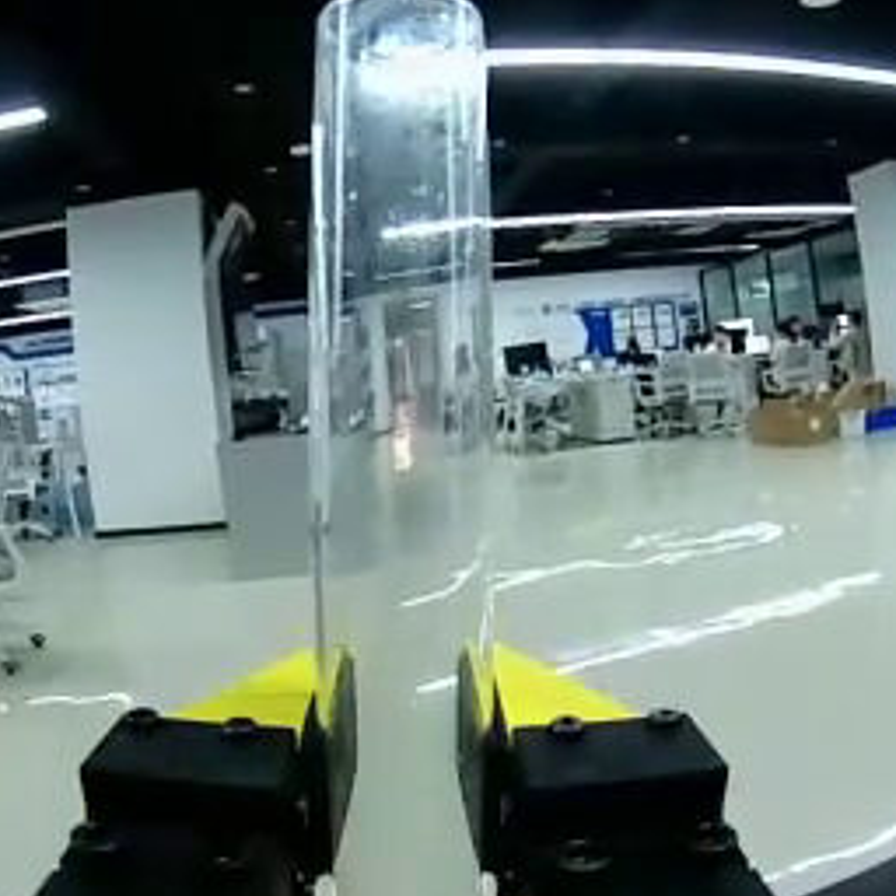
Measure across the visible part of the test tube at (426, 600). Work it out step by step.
Physical size: about 2.2 cm
Edge pixels: (316, 600), (488, 600)
Size in pixels = 488 - 316 = 172 px
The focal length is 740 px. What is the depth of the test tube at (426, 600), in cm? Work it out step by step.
Depth = focal length * physical size / size in pixels = 740 * 2.2 / 172 = 9.5 cm
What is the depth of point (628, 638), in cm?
238.7
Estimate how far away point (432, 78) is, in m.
0.09
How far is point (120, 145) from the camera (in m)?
4.15
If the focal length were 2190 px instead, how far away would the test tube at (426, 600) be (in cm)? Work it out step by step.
Depth = focal length * physical size / size in pixels = 2190 * 2.2 / 172 = 28.0 cm
